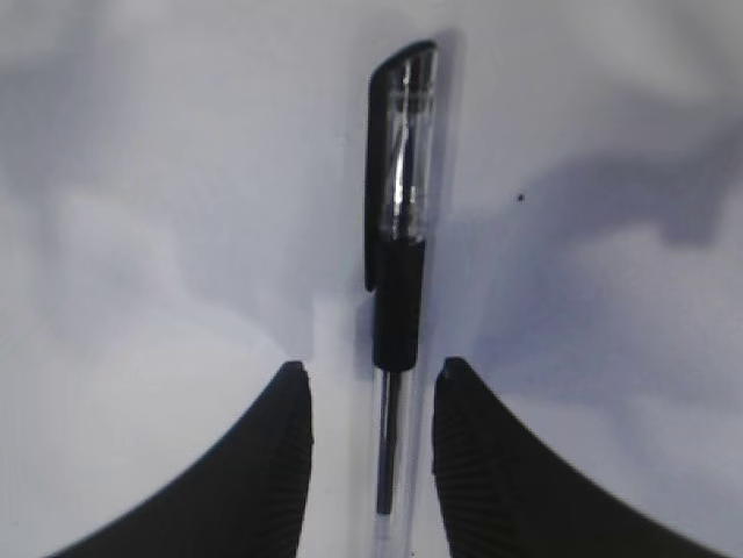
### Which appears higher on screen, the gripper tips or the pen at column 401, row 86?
the pen at column 401, row 86

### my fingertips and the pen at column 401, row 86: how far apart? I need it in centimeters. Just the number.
5.9

